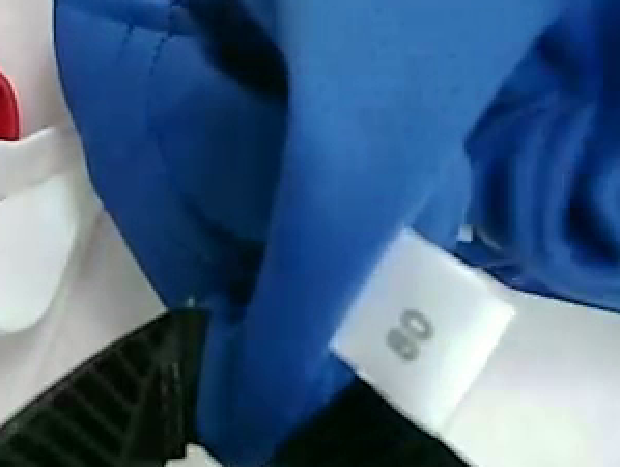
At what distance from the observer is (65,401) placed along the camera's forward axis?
11.0cm

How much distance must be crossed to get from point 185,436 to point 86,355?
0.053 m

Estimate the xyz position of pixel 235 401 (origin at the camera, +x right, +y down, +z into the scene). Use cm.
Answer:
(-0.9, 2.1, 11.7)

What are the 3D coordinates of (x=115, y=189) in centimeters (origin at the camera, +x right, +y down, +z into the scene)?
(-3.0, -0.7, 14.4)

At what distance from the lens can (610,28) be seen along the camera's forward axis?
13.7 centimetres

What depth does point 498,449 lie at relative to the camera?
0.156 metres

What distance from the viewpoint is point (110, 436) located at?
10.6cm

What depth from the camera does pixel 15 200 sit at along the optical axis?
0.503 feet

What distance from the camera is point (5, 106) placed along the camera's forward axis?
162mm

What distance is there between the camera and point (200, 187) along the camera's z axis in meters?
0.136

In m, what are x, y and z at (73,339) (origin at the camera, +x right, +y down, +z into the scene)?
(-0.043, 0.019, 0.169)

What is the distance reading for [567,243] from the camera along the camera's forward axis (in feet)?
0.454

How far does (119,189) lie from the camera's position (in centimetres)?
14.4
